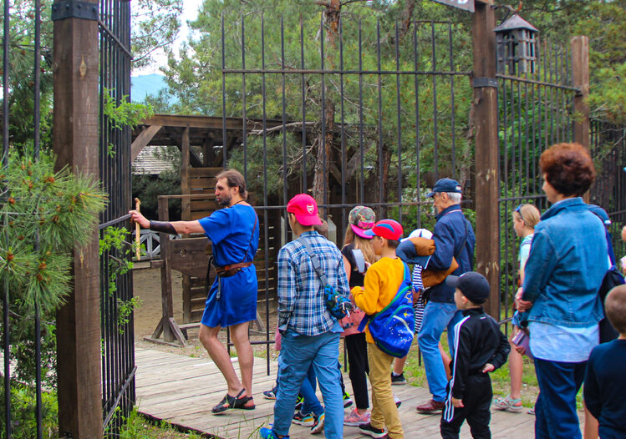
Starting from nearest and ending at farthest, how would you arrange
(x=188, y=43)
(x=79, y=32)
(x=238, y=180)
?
(x=79, y=32)
(x=238, y=180)
(x=188, y=43)

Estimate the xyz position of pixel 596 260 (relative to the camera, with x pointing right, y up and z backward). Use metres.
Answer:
(1.15, -0.16, -2.99)

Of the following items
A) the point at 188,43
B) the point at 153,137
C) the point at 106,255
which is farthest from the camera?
the point at 188,43

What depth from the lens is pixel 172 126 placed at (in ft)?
39.4

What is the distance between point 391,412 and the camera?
384 cm

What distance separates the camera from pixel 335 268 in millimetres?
3702

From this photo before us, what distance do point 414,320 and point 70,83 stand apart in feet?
9.06

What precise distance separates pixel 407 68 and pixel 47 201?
9.42 meters

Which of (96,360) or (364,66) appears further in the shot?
(364,66)

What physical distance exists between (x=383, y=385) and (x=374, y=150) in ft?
26.8

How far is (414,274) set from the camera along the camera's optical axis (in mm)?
4853

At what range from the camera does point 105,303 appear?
3.36m

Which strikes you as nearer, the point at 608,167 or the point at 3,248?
the point at 3,248

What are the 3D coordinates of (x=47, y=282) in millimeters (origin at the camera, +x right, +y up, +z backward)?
(-923, -220, -2359)

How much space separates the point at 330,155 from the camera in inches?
520

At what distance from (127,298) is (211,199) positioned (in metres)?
9.30

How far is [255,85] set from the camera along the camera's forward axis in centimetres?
1136

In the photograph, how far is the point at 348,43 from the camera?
10896mm

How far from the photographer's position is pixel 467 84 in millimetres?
10170

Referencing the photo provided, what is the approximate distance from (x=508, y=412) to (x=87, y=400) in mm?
2818

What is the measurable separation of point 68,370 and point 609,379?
210 cm

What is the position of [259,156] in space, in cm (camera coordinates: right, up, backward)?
(-96, 113, -1232)

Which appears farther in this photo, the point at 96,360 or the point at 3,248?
the point at 96,360
